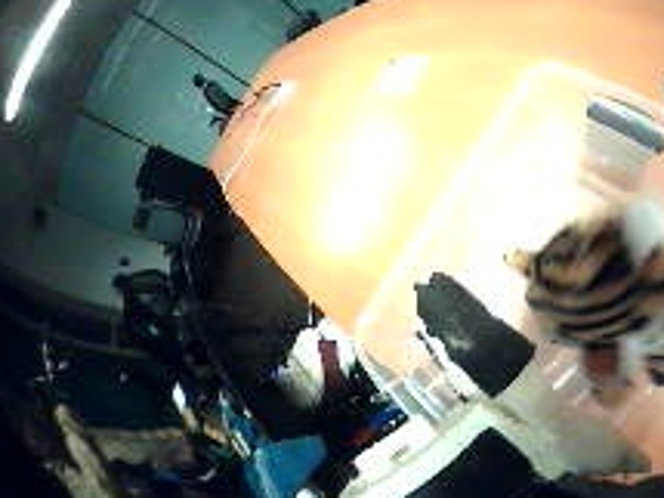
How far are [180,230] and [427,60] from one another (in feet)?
12.244

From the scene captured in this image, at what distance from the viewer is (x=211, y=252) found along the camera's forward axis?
3.360 meters

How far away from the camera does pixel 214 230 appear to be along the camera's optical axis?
3.269 metres

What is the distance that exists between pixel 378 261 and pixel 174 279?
3.443m

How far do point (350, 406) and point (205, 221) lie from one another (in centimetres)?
300.4

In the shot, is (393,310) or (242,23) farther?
(242,23)

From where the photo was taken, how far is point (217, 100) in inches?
132.39

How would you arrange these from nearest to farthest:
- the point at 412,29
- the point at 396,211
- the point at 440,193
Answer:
the point at 440,193 → the point at 396,211 → the point at 412,29

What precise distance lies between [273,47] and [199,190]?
13.546 ft

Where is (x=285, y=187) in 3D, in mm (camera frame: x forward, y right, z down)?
(840, -175, -222)

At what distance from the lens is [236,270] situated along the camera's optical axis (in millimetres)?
2923

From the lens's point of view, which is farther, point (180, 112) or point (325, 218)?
point (180, 112)

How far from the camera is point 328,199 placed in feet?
2.153

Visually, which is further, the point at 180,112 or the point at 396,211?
the point at 180,112

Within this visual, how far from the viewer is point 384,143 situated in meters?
0.553

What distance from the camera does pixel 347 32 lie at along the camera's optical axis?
893mm

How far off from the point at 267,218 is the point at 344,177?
383mm

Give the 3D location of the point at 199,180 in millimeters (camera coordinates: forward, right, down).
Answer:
(2891, -1823, -844)

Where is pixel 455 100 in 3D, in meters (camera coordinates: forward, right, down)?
(0.425, 0.284, -0.348)

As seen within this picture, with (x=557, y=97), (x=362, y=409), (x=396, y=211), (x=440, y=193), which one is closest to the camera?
(x=557, y=97)

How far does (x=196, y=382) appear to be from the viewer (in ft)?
2.103

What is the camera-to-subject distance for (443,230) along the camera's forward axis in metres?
0.253

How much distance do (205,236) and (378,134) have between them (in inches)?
129.26
